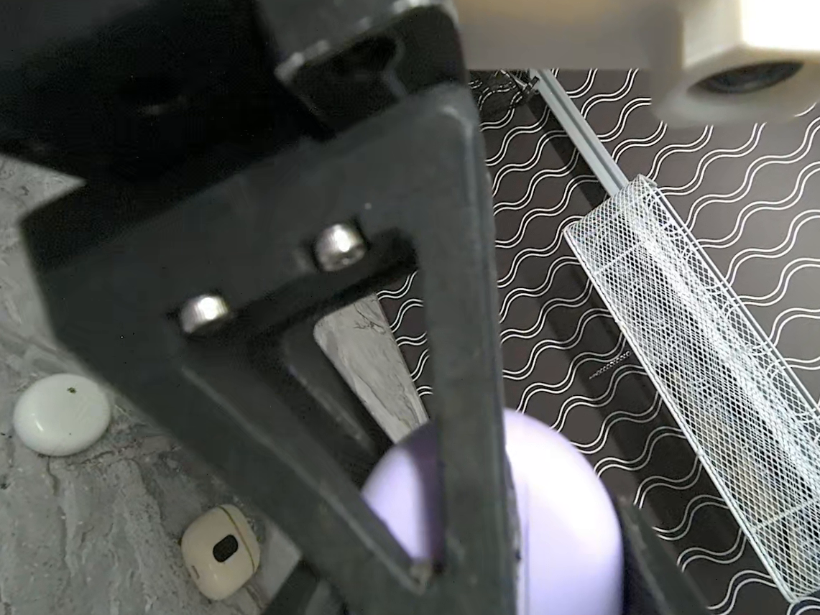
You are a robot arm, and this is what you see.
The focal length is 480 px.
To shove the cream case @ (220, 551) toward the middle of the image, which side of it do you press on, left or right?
left
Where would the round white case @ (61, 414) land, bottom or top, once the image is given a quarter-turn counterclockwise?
bottom
